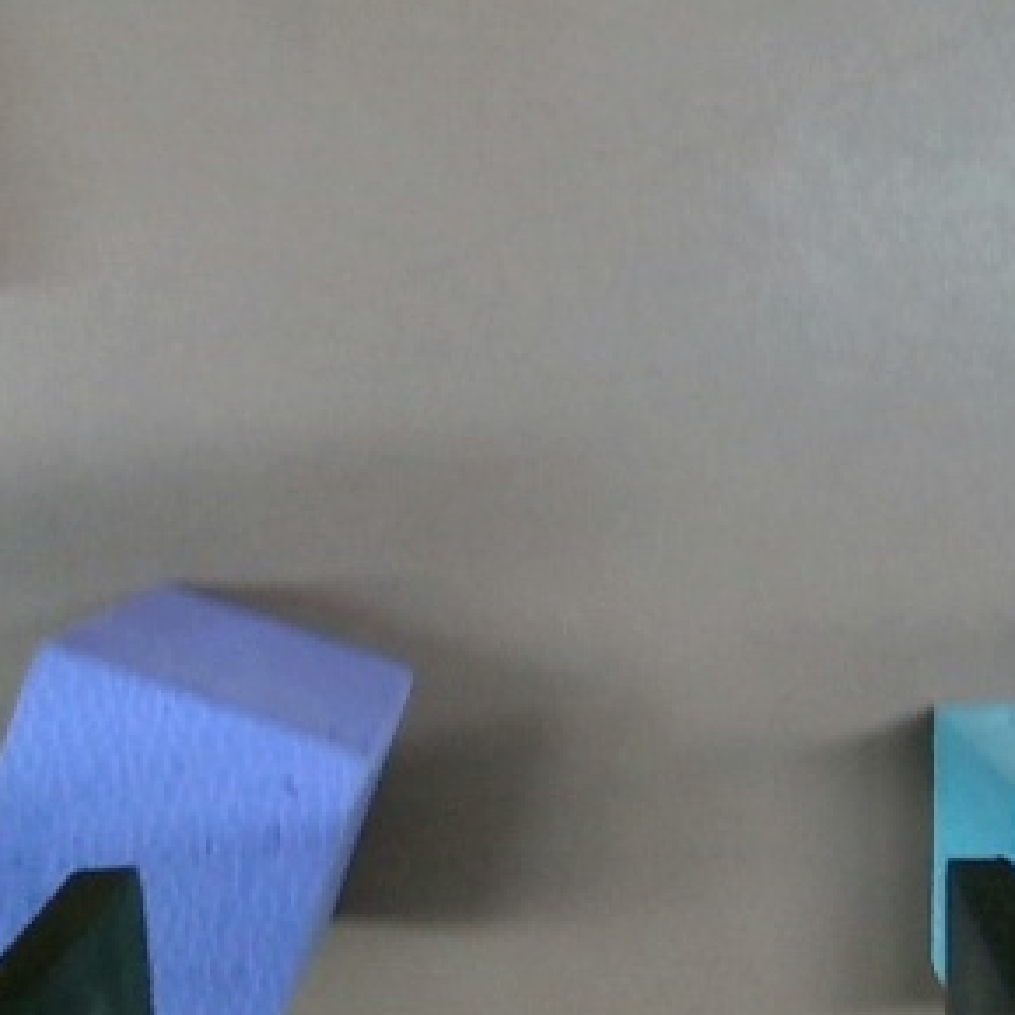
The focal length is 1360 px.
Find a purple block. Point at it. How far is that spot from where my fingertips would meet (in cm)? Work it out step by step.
Where the fingertips would meet: at (552, 880), depth ≈ 16.4 cm
Purple block: at (194, 740), depth ≈ 23.2 cm
Forward = object depth - fingertip depth = 23.2 - 16.4 = 6.8 cm
Right of the fingertips ≈ -6.6 cm
Down from the fingertips ≈ 0.1 cm
Total distance = √(forward² + right² + down²) = √(6.8² + (-6.6)² + 0.1²) = 9.5 cm
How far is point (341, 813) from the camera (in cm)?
23.3
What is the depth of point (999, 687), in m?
0.300
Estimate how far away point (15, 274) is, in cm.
29.5
